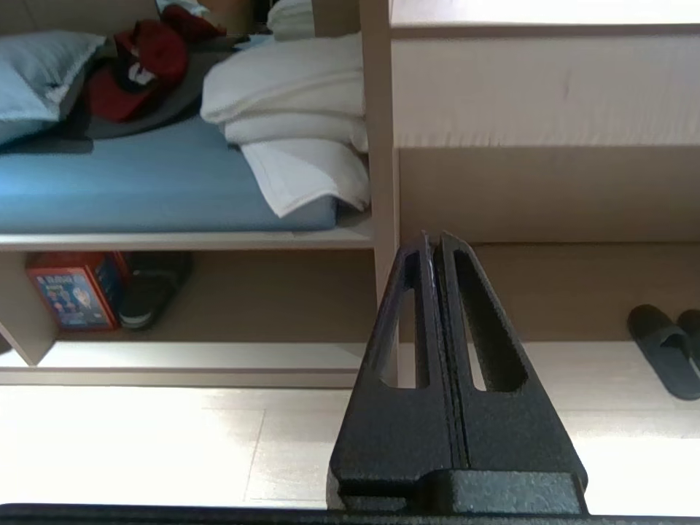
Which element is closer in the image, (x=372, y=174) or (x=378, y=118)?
(x=378, y=118)

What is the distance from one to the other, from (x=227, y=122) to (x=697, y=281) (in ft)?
4.116

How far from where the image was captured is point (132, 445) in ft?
3.412

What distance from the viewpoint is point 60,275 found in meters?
1.098

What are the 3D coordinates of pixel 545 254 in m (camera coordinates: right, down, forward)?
(0.576, -0.024, 1.349)

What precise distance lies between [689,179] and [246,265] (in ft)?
4.033

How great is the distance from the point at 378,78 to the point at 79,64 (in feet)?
2.300

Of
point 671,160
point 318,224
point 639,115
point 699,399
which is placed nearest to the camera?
point 639,115

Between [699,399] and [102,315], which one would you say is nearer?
[699,399]

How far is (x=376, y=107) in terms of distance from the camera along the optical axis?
25.94 inches

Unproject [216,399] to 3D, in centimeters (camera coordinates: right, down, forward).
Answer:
(-29.7, 30.9, 109.8)

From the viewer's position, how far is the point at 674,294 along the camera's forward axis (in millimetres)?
1188

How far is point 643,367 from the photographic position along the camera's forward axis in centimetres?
104.2

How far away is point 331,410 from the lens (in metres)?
1.053

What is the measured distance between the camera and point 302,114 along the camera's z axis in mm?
819

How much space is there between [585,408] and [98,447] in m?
1.045

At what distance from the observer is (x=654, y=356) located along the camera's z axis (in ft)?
3.430

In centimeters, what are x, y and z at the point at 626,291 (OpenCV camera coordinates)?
(74.7, 7.7, 121.4)

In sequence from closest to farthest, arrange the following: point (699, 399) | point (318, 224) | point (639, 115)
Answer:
point (639, 115)
point (318, 224)
point (699, 399)

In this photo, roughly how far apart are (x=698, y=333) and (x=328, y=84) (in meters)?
1.008

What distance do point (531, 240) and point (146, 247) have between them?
104.9cm

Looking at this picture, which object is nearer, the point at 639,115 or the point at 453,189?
the point at 639,115

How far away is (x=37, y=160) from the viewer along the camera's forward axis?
0.909 metres
